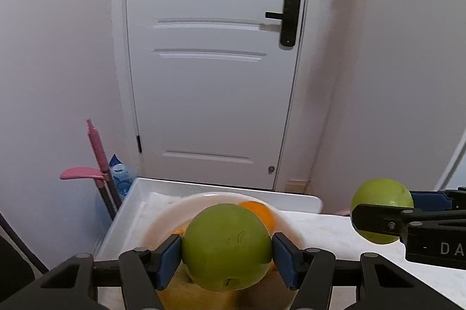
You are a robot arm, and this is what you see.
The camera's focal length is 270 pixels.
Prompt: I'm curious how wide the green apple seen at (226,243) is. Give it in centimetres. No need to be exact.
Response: ~5 centimetres.

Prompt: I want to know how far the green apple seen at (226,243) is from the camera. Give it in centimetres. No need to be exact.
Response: ~13 centimetres.

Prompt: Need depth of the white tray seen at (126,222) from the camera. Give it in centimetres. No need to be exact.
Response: ~32 centimetres.

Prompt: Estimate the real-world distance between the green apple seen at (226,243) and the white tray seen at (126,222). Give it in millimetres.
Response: ~234 millimetres.

